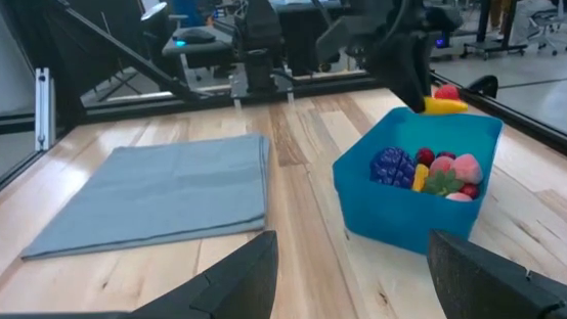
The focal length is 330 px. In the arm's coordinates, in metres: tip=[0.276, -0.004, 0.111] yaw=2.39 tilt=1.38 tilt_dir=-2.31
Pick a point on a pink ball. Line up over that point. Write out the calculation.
Pink ball: pixel (467, 168)
Where the gripper would land: below the image
Error right in the image: about 0.134 m
Error up in the image: about 0.211 m
Image right, in the arm's axes = (cos(yaw), sin(yaw)) = (cos(2.39), sin(2.39)) = (-0.731, 0.683)
Image up, in the arm's axes = (-sin(yaw), cos(yaw)) = (-0.683, -0.731)
Move = error right * image right + error up * image up = 0.134 * (-0.731, 0.683) + 0.211 * (-0.683, -0.731) = (-0.242, -0.063) m
Goal = tip + move = (0.276, -0.004) + (-0.242, -0.063) = (0.034, -0.067) m
Distance to move = sqrt((-0.242)^2 + (-0.063)^2) = 0.250 m
Already lined up (within 0.02 m)? 0.250 >= 0.02, so no
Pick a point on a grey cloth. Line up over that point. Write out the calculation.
Grey cloth: pixel (175, 192)
Where the gripper would land: below the image
Error right in the image: about -0.189 m
Error up in the image: about 0.246 m
Image right, in the arm's axes = (cos(yaw), sin(yaw)) = (cos(2.39), sin(2.39)) = (-0.731, 0.683)
Image up, in the arm's axes = (-sin(yaw), cos(yaw)) = (-0.683, -0.731)
Move = error right * image right + error up * image up = -0.189 * (-0.731, 0.683) + 0.246 * (-0.683, -0.731) = (-0.030, -0.309) m
Goal = tip + move = (0.276, -0.004) + (-0.030, -0.309) = (0.246, -0.313) m
Distance to move = sqrt((-0.030)^2 + (-0.309)^2) = 0.310 m
Already lined up (within 0.02 m)? 0.310 >= 0.02, so no
